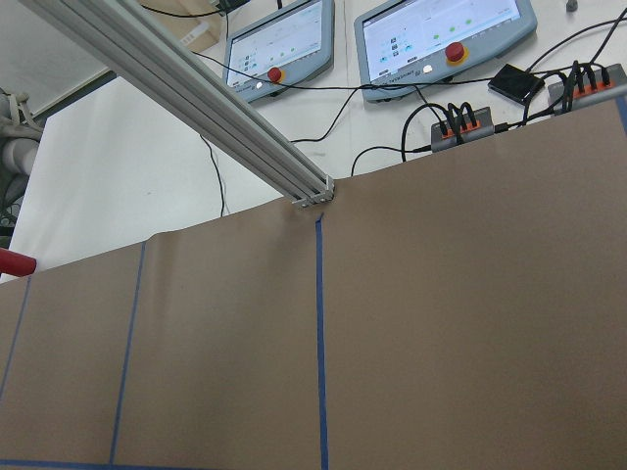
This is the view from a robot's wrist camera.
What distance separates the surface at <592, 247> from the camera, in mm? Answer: Approx. 477 mm.
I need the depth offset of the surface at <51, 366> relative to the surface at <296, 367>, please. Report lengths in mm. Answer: Approx. 294 mm.
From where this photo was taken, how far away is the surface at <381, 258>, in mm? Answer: Approx. 602 mm.
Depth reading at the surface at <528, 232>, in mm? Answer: Approx. 516 mm.
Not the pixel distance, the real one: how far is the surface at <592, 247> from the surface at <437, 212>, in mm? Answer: Approx. 176 mm.
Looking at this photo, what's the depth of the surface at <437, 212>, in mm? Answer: Approx. 583 mm.
